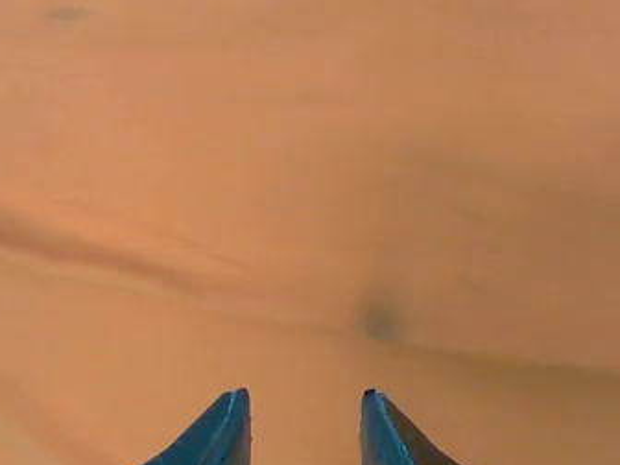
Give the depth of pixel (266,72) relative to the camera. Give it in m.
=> Pixel (266,72) sits about 0.223m away.
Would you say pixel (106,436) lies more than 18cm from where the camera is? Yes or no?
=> yes
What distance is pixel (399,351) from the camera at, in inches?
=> I'd say 8.5in.
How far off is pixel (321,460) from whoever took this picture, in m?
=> Around 0.231m.
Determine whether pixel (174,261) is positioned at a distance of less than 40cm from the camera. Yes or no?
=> yes
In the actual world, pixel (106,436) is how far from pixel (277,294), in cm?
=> My estimate is 9.4cm.
